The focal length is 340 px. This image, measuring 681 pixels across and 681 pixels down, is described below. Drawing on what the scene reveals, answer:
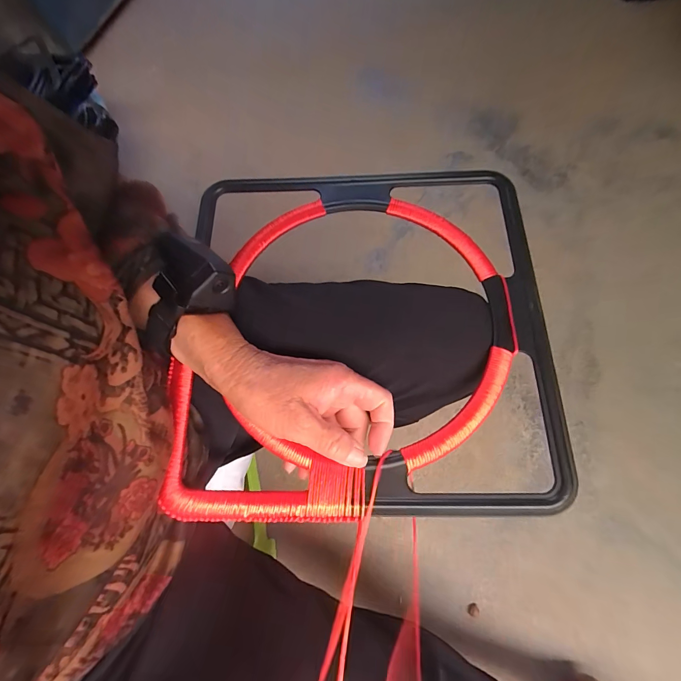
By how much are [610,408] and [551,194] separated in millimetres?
588

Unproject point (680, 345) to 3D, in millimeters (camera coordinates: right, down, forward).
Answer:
(776, 11, 763)

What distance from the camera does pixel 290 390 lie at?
0.786 ft

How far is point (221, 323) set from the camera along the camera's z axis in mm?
264

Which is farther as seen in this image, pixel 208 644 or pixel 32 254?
pixel 208 644

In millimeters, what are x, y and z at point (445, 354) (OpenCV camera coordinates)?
(90, 12, 286)

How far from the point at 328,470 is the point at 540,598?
2.089ft

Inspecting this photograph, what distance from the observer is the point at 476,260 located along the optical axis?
0.326 meters

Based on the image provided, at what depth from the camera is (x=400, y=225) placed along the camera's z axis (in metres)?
0.959

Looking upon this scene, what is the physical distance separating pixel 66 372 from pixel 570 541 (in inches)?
33.30

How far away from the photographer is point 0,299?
0.161m

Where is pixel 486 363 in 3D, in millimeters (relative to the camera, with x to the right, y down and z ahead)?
(127, 20, 291)

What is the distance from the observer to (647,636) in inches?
23.17

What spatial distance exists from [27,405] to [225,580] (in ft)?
0.993

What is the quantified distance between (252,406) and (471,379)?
0.643 ft

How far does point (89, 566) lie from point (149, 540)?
52 millimetres

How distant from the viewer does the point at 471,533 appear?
2.157ft

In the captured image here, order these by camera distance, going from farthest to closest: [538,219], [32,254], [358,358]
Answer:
1. [538,219]
2. [358,358]
3. [32,254]

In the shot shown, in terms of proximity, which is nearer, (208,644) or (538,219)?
(208,644)

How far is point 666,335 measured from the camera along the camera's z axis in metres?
0.773

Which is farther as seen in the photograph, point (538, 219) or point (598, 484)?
point (538, 219)

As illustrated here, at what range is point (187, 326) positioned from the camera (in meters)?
0.251

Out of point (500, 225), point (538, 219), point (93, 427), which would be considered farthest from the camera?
point (500, 225)
